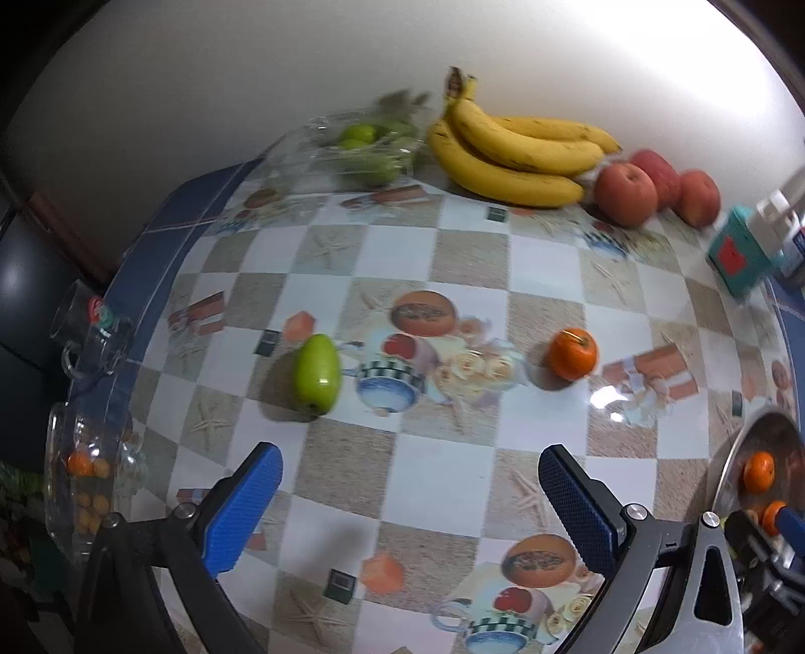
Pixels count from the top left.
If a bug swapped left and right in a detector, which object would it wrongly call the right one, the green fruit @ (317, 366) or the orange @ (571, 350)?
The green fruit.

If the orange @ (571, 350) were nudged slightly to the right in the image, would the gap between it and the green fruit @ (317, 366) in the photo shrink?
No.

